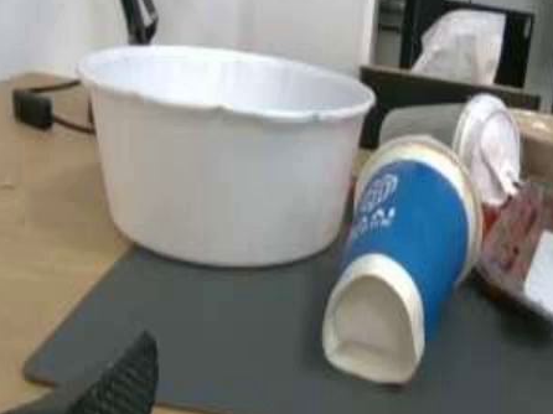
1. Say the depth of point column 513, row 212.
about 437 mm
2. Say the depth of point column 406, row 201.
about 331 mm
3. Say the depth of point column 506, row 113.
about 544 mm
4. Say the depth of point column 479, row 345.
about 350 mm
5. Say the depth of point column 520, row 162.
about 552 mm
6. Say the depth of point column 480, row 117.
about 529 mm
